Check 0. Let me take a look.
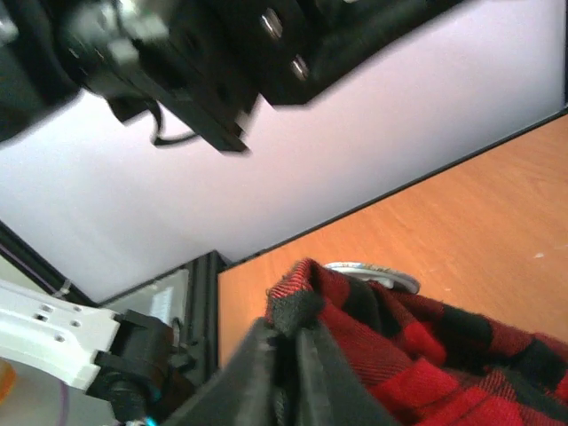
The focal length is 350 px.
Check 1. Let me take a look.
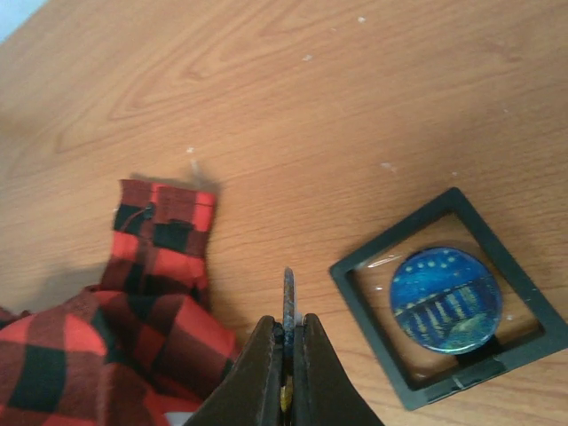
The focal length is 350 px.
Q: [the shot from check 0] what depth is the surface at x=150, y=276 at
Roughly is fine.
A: about 699 millimetres
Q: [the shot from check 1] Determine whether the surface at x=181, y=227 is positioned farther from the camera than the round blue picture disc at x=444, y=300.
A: yes
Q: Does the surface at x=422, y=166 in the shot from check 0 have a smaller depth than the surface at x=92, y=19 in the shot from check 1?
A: no
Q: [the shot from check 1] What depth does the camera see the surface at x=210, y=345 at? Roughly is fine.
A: about 186 millimetres
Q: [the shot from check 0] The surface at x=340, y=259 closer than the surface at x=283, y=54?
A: no
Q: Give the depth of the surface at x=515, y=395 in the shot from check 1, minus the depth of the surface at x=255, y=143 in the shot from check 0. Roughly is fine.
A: -462 millimetres
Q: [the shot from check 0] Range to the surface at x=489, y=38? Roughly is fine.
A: about 565 millimetres
